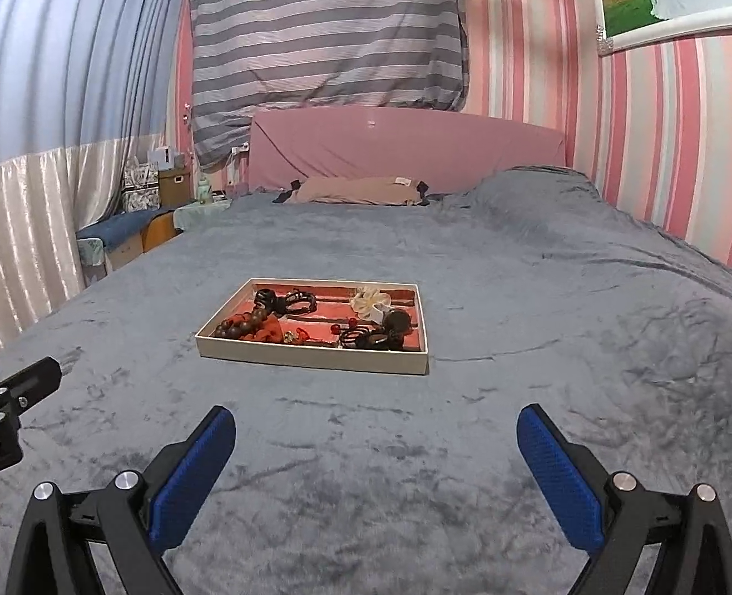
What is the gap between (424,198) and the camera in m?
1.801

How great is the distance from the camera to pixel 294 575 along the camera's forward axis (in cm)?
19.8

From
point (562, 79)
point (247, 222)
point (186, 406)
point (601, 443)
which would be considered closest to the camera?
point (601, 443)

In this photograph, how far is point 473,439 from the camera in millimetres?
338

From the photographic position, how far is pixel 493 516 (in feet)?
0.818

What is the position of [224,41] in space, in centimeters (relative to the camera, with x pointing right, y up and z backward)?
(-91.6, 166.8, -162.9)

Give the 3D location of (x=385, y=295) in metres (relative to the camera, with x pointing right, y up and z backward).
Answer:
(0.035, 0.003, -0.614)

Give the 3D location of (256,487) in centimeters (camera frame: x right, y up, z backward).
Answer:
(-10.3, -17.5, -27.3)

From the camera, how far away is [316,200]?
169.2 centimetres

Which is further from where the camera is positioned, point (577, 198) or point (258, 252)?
point (577, 198)

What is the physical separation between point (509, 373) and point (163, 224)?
6.893ft

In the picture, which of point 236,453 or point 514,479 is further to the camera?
point 236,453

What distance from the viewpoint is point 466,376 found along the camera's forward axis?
44.5 cm

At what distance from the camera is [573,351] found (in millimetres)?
475

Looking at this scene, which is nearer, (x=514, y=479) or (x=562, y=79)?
(x=514, y=479)

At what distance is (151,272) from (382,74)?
1733 mm

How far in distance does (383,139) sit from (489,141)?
63.9 cm

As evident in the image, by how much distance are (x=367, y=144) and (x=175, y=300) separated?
1618 mm

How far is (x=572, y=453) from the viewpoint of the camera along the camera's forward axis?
7.6 cm

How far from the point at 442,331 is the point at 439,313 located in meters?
0.068

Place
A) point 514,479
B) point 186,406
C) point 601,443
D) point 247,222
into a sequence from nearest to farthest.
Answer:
point 514,479
point 601,443
point 186,406
point 247,222

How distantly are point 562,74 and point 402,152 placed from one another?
128.7 cm

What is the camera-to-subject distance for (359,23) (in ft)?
5.170
